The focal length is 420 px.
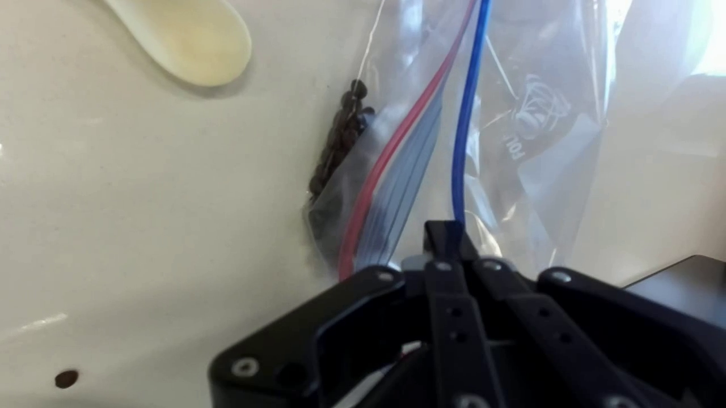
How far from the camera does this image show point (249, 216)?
0.207 metres

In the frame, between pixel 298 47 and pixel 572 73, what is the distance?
0.227 meters

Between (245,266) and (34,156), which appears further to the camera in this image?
(245,266)

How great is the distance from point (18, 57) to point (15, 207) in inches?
2.16

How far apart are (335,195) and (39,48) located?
0.137 m

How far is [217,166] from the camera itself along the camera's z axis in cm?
19.3

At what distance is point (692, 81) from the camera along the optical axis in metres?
0.403

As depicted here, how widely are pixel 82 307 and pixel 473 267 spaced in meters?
0.163

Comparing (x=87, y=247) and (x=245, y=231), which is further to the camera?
(x=245, y=231)

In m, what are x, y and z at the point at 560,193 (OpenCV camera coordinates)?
(0.162, -0.010, 0.349)

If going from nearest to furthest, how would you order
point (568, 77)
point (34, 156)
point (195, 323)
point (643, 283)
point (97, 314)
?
point (34, 156), point (97, 314), point (195, 323), point (568, 77), point (643, 283)

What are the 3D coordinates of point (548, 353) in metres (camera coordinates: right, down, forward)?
(0.036, 0.030, 0.083)

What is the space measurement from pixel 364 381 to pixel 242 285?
0.118 metres

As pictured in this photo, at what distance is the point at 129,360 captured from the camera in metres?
0.192

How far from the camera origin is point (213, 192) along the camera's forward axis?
195 mm

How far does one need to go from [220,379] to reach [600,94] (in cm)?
36.1

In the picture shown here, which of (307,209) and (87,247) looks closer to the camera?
(87,247)

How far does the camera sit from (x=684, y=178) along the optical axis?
0.446 m

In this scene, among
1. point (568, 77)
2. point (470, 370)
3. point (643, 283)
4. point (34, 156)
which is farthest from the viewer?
point (643, 283)

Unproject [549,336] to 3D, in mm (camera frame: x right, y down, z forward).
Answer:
(39, 28, 89)

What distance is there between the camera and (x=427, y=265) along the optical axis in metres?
0.127

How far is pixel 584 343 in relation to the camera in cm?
8.7

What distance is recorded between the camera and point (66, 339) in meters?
0.177
